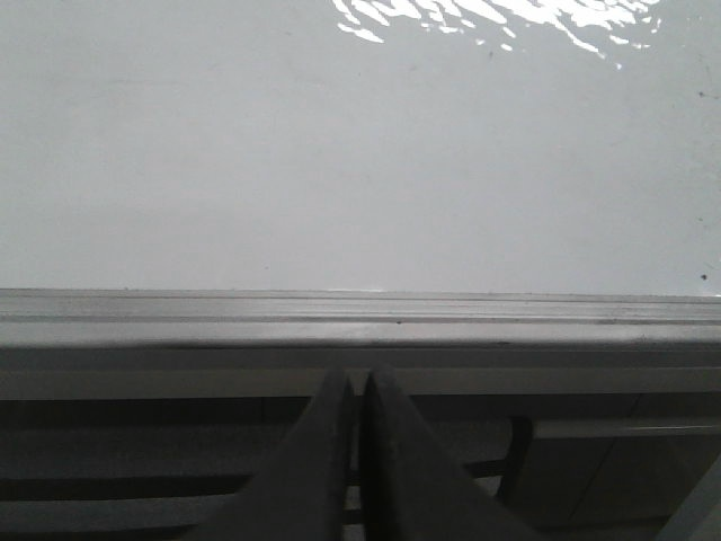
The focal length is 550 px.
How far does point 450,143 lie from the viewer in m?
0.212

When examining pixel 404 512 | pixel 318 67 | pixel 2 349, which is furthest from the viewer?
pixel 318 67

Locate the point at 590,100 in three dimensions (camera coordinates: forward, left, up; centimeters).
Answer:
(22.2, -9.1, 5.8)

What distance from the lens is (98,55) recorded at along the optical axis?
197 millimetres

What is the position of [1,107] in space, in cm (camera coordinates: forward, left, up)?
(19.1, 12.3, 4.8)

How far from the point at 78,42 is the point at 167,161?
0.051 metres

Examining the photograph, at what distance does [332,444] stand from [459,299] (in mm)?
132

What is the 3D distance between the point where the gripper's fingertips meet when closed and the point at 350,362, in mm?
83

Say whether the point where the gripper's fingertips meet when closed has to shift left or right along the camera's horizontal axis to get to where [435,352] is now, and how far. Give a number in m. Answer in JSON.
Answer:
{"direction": "right", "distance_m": 0.027}

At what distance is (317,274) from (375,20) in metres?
0.099

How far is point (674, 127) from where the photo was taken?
0.741 ft

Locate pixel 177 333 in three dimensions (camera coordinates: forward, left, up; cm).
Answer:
(18.4, 6.1, -2.8)

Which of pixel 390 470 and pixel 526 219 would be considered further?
pixel 526 219

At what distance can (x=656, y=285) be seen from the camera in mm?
221

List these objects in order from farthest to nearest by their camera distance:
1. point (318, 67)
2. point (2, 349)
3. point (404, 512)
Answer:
point (318, 67) > point (2, 349) > point (404, 512)

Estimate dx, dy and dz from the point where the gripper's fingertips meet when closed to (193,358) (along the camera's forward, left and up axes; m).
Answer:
(0.071, 0.056, -0.004)

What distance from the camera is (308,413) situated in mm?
92

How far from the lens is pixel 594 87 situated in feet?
0.729

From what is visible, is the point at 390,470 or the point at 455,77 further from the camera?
the point at 455,77

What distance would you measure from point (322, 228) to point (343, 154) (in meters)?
0.028

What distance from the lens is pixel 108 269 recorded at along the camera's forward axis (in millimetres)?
193

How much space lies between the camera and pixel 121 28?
0.199 m

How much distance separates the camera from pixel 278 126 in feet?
0.668

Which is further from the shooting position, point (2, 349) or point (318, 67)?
point (318, 67)

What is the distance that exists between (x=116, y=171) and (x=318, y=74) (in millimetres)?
80

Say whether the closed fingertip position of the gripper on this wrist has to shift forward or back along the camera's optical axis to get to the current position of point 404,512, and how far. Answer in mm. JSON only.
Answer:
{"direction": "back", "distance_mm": 50}
